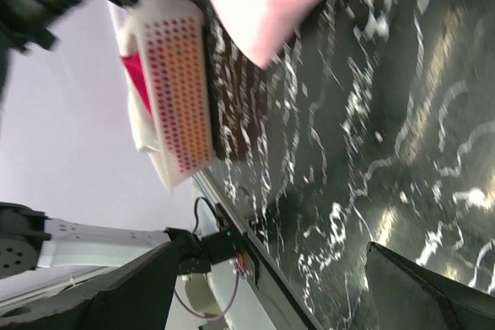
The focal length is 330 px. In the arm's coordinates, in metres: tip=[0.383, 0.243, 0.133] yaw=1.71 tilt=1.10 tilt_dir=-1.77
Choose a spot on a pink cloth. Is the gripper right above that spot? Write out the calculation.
Pink cloth: pixel (259, 25)
Going straight down, the gripper lands at: (456, 181)
Offset right in the image ≈ -0.188 m
Offset up in the image ≈ 0.075 m
Image right, in the arm's axes = (cos(yaw), sin(yaw)) = (cos(1.71), sin(1.71)) = (-0.139, 0.990)
Image up, in the arm's axes = (-sin(yaw), cos(yaw)) = (-0.990, -0.139)
Move = offset right × image right + offset up × image up = -0.188 × (-0.139, 0.990) + 0.075 × (-0.990, -0.139) = (-0.048, -0.197) m
Target = tip + move = (0.383, 0.243) + (-0.048, -0.197) = (0.335, 0.046) m
Distance to move = √((-0.048)² + (-0.197)²) = 0.203 m
Lined up (within 0.02 m)? 0.203 ≥ 0.02, so no
